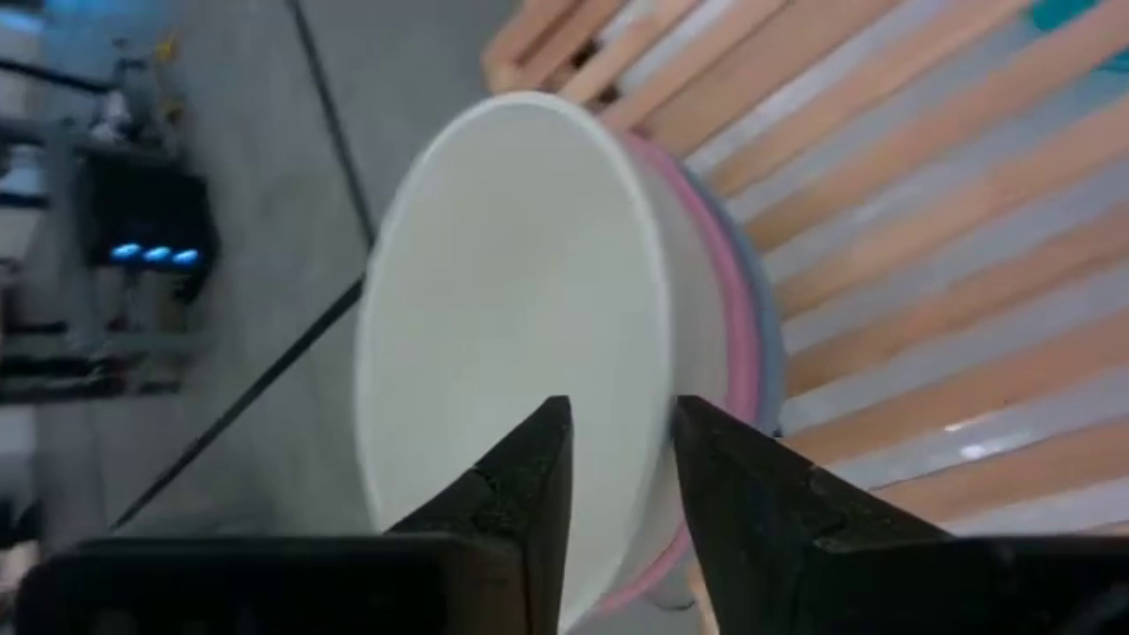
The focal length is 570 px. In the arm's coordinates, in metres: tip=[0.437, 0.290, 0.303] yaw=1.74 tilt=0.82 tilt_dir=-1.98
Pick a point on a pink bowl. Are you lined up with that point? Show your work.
Pink bowl: pixel (743, 395)
Going straight down, the gripper lands at: (833, 393)
Gap right in the picture ≈ 0.007 m, ignoring height (the point only appears left of the landing spot because of the viewpoint)
Gap up in the picture ≈ 0.004 m
Picture right, in the arm's axes = (cos(yaw), sin(yaw)) = (cos(1.74), sin(1.74)) = (-0.168, 0.986)
Picture up, in the arm's axes = (-sin(yaw), cos(yaw)) = (-0.986, -0.168)
Move = gap right · picture right + gap up · picture up = 0.007 · (-0.168, 0.986) + 0.004 · (-0.986, -0.168) = (-0.005, 0.006) m
Goal = tip + move = (0.437, 0.290) + (-0.005, 0.006) = (0.432, 0.296) m
Length of the move = √((-0.005)² + 0.006²) = 0.008 m
Lined up (within 0.02 m)? 0.008 < 0.02, so yes
